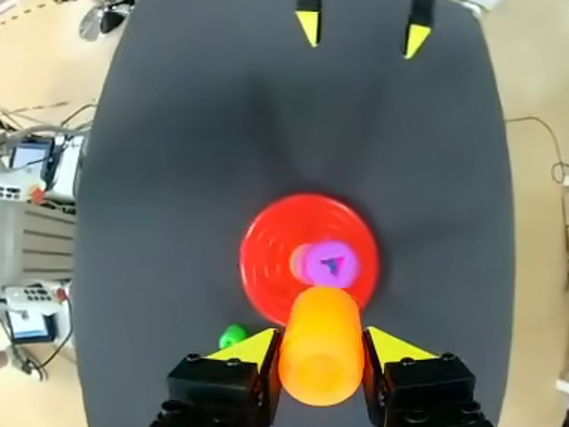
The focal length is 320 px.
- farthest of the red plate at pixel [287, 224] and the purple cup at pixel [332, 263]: the red plate
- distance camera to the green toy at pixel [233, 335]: 13.4 inches
